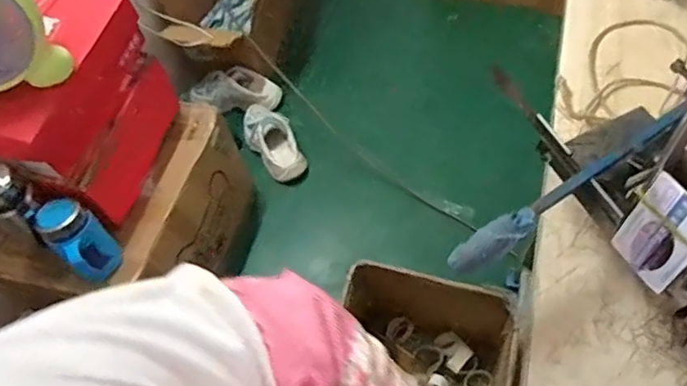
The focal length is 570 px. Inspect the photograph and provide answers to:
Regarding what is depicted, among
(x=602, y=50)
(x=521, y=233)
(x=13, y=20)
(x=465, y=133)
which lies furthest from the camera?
(x=465, y=133)

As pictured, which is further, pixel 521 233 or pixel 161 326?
pixel 521 233

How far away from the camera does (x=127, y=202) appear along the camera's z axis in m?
1.12

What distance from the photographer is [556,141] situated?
19.70 inches

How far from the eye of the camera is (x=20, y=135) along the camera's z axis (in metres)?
0.95

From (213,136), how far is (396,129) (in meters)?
0.45

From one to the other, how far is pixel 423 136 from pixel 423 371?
560mm

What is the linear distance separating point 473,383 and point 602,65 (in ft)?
2.28

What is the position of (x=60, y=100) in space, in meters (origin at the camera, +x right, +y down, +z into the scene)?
(-0.453, -0.147, 0.958)

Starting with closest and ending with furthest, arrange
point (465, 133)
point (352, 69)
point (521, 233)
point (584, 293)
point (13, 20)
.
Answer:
point (521, 233)
point (584, 293)
point (13, 20)
point (465, 133)
point (352, 69)

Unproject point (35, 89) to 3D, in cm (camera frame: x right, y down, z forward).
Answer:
(-47.3, -15.8, 92.3)

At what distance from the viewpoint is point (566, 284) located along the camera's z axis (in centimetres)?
51.2

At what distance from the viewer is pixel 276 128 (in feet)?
4.60

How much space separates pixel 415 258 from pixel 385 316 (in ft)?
0.68

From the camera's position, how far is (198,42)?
4.633 feet

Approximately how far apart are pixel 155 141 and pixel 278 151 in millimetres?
330

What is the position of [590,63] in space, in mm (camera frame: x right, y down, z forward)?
(282, -147, 637)

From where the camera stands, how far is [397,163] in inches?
54.37

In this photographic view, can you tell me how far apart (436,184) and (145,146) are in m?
0.63

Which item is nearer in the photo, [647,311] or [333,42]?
[647,311]

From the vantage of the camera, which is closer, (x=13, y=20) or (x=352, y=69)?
(x=13, y=20)

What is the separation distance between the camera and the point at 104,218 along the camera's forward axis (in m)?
0.99

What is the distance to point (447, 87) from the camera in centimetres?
136.9
